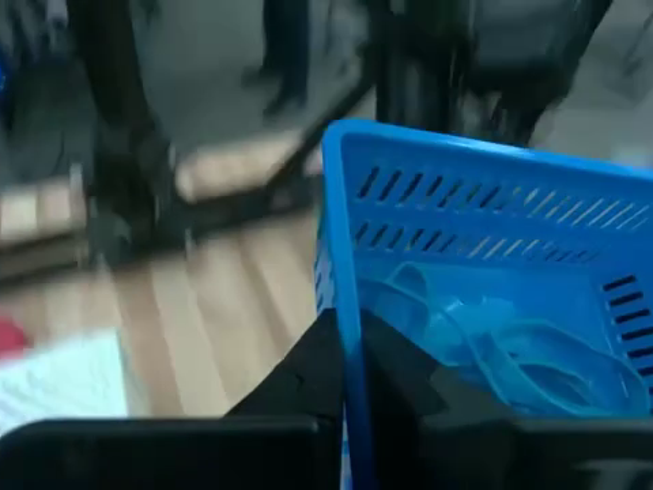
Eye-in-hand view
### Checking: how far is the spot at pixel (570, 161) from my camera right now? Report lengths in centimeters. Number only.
15.8

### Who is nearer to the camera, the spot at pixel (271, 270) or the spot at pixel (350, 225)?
spot at pixel (350, 225)

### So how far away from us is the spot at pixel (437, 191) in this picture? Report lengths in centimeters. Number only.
16.0

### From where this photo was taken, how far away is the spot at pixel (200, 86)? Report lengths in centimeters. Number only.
204.3

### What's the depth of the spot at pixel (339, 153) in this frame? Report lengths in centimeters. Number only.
12.5

